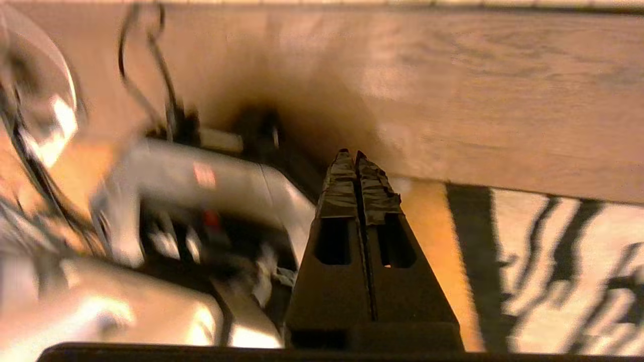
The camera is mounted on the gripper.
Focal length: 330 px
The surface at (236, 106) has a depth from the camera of 667 mm.
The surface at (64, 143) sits 809 mm from the camera.
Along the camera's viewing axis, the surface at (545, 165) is 574 mm out.
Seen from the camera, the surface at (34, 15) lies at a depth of 668 mm.
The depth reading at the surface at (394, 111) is 599 mm.
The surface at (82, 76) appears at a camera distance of 716 mm.
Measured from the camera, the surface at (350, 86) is 595 mm away.
